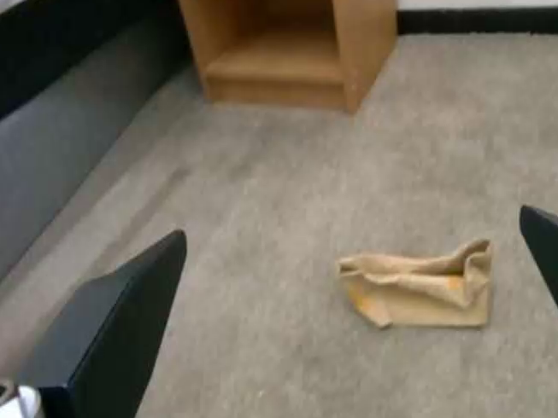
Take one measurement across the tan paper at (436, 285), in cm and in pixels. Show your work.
Real size ~ 17.2 cm
Edge pixels: (347, 292), (490, 282)
Apparent size = sqrt((490 - 347)**2 + (292 - 282)**2) = 143 px
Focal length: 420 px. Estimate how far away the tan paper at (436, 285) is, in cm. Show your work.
Distance = focal length * real size / apparent size = 420 * 17.2 / 143 = 50.5 cm
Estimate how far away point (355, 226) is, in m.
0.668
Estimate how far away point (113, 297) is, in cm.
9.4
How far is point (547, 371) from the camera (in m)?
0.457
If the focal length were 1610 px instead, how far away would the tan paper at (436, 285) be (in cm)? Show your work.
Distance = focal length * real size / apparent size = 1610 * 17.2 / 143 = 193.7 cm
